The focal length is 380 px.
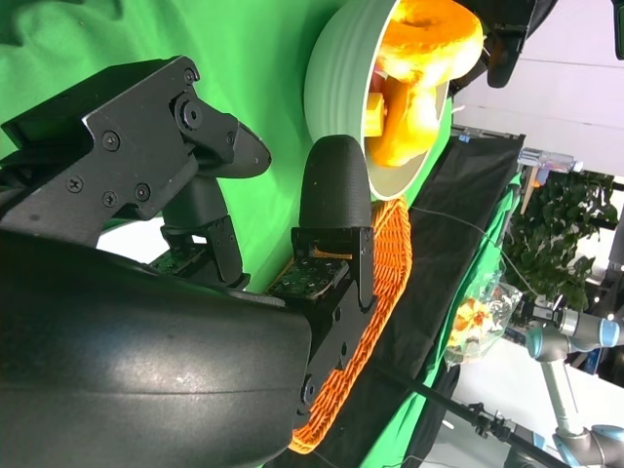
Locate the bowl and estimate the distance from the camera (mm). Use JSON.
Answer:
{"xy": [336, 79], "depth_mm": 294}

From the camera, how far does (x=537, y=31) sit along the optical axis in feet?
6.815

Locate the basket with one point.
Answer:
[375, 323]

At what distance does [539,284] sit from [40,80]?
4457 mm

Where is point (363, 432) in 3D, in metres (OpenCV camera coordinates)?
(0.103, 0.450, 0.848)

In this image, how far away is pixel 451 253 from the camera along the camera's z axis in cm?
104.4

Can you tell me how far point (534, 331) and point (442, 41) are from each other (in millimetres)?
1459

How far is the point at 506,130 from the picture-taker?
2643mm

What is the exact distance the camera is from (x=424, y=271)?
1.048 metres

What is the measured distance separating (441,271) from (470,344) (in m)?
0.210

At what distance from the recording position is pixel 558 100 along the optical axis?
2292 mm

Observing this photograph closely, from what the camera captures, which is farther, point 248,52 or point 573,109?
point 573,109

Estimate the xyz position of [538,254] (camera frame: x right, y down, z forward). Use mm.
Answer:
(2360, 230, 4005)

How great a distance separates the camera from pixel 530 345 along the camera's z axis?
4.768 feet

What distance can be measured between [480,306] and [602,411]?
3.735 feet

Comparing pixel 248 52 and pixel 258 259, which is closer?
pixel 248 52

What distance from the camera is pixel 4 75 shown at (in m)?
0.172

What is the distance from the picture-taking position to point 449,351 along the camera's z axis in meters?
1.038

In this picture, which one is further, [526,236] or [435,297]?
[526,236]
